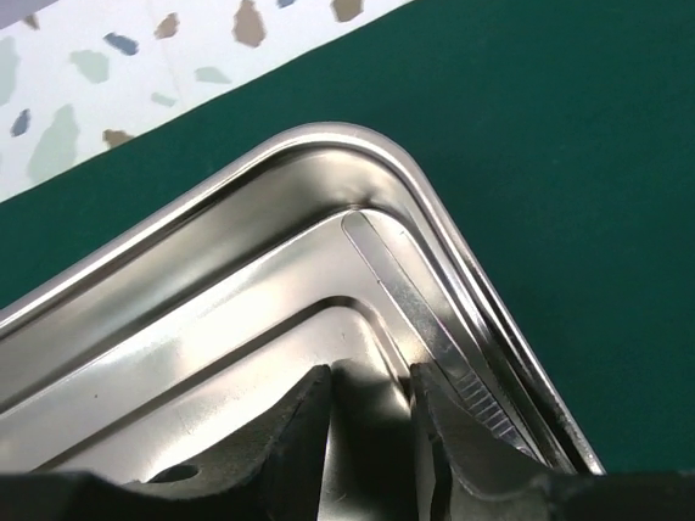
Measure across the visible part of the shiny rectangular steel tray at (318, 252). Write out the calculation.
Actual size ~ 13.3 cm
Edge pixels: (9, 307), (497, 298)
Size in pixels = sqrt((497 - 9)**2 + (307 - 298)**2) = 488 px
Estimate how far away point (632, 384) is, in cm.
14.0
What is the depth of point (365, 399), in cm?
15.1
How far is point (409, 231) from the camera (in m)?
0.15
